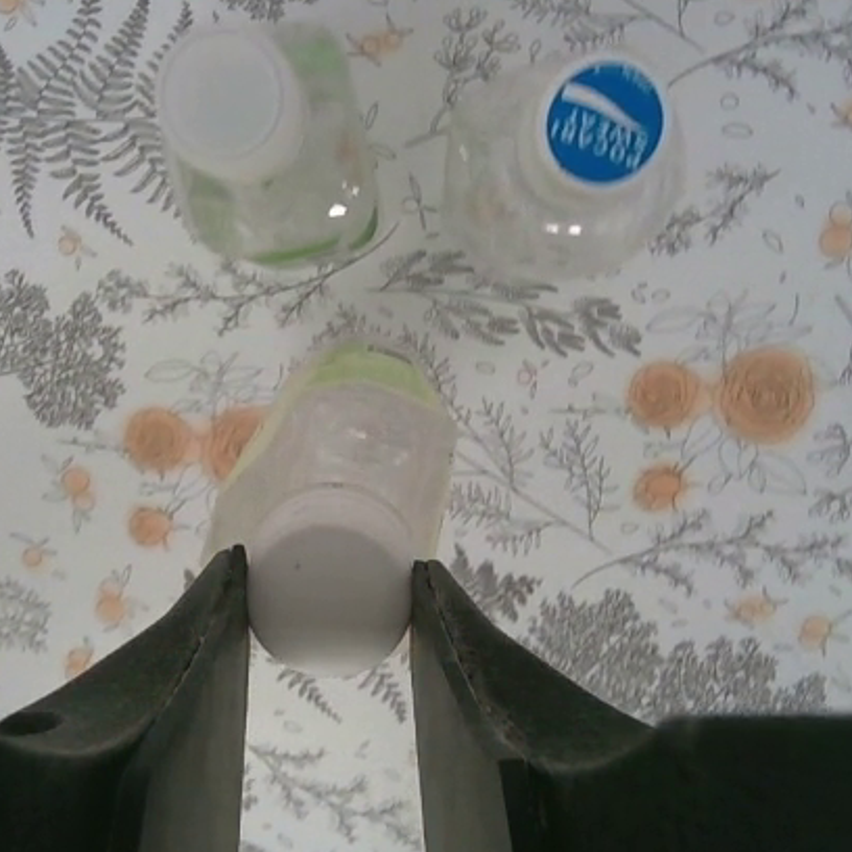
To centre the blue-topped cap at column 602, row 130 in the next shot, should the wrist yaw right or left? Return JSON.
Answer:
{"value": "right"}
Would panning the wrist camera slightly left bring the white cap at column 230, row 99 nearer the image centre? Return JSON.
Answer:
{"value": "yes"}
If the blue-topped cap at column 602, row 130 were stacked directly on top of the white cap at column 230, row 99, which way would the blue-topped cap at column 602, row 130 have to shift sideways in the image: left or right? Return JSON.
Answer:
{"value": "left"}
